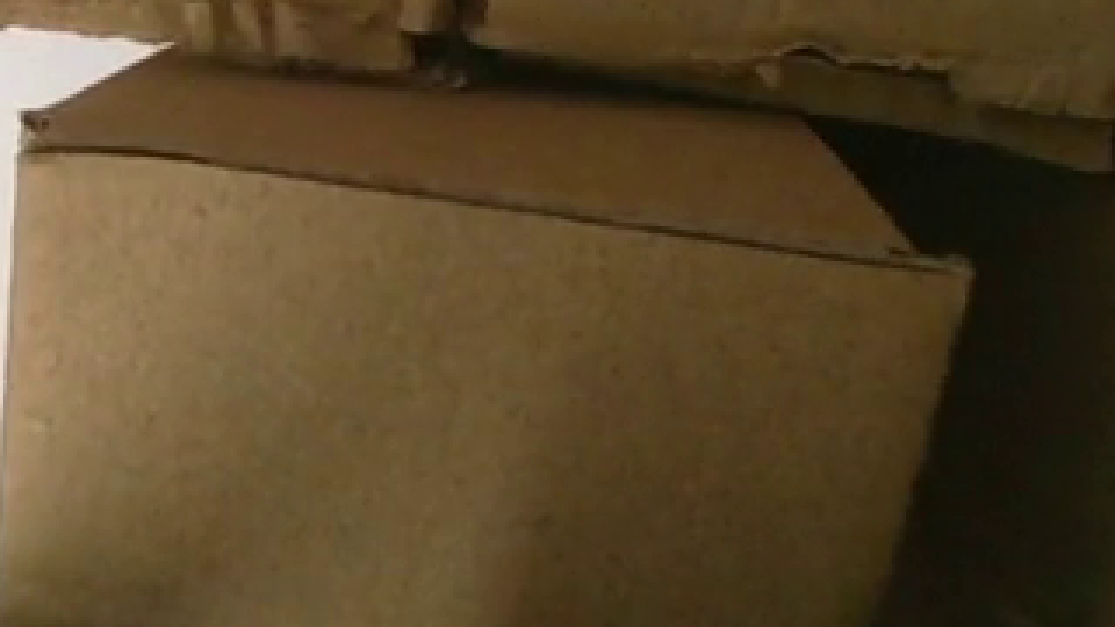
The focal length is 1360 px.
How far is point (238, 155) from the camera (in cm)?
7.3
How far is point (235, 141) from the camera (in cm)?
7.5
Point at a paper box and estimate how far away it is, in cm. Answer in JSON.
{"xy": [468, 437], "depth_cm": 7.3}
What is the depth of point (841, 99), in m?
0.089
